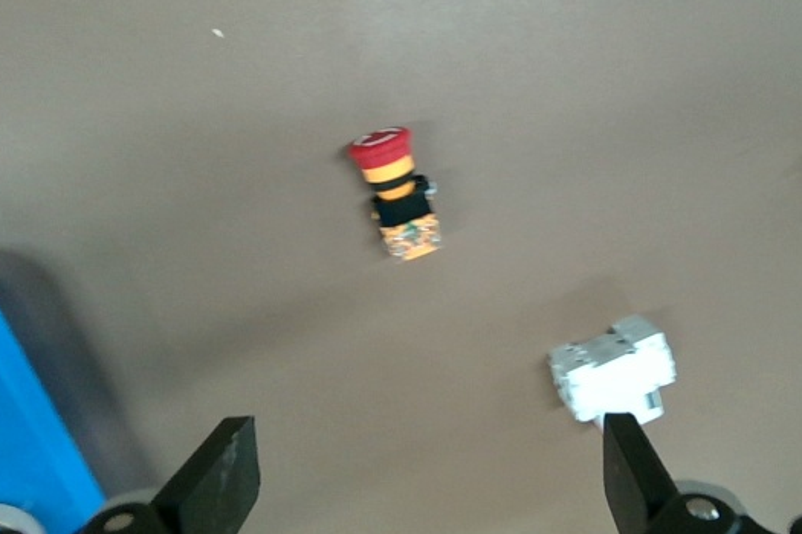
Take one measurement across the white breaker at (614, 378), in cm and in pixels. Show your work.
True span ≈ 8.3 cm
Edges: (564, 400), (670, 355)
Span in pixels = sqrt((670 - 564)^2 + (400 - 355)^2) = 115 px
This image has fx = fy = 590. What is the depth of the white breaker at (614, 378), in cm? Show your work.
Distance = focal length * true span / span in pixels = 590 * 8.3 / 115 = 42.6 cm
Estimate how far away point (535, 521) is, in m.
0.471
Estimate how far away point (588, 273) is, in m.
0.431
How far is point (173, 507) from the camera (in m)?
0.112
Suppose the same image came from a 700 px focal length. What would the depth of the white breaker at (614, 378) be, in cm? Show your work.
Distance = focal length * true span / span in pixels = 700 * 8.3 / 115 = 50.5 cm
